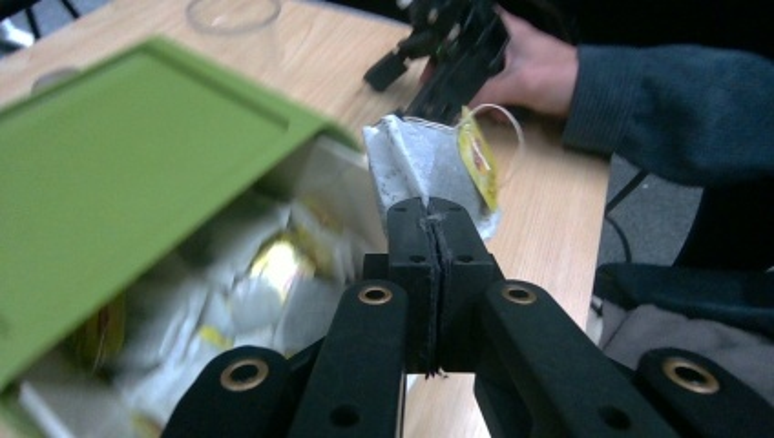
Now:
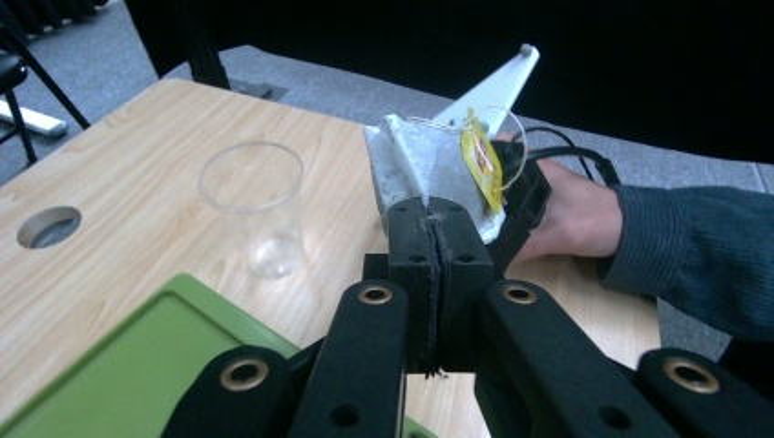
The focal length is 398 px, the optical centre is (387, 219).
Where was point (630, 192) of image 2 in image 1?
[588, 48]
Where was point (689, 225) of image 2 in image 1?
[641, 72]
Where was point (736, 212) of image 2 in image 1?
[688, 60]
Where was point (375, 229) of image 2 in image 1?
[354, 94]
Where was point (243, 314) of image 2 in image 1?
[199, 57]
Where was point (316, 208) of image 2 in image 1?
[301, 78]
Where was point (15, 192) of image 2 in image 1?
[30, 55]
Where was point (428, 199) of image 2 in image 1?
moved
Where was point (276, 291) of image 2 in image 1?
hidden
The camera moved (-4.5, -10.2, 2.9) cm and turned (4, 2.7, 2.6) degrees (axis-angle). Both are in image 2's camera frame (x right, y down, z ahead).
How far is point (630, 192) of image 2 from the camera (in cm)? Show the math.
Match in image 1: (588, 48)
Lens distortion: small
Corrected for the turn = (588, 48) rotated by (-4, -2.7, -2.6) degrees = (553, 75)
Parallax in y = 75 - 192 = -117 px
Pixels from centre = 75 - 219 = -144 px
Depth = (focal length · move down - pixels from centre · move ahead) / parallax = (398 · (-10.2) - (-144) · 2.9) / (-117) = (-4059.6 - (-417.6)) / (-117) = -3642 / (-117) = 31.1 cm
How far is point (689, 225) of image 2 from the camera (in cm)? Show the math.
Match in image 1: (641, 72)
Lens distortion: small
Corrected for the turn = (641, 72) rotated by (-4, -2.7, -2.6) degrees = (604, 96)
Parallax in y = 96 - 225 = -129 px
Pixels from centre = 96 - 219 = -123 px
Depth = (focal length · move down - pixels from centre · move ahead) / parallax = (398 · (-10.2) - (-123) · 2.9) / (-129) = (-4059.6 - (-356.7)) / (-129) = -3702.9 / (-129) = 28.7 cm
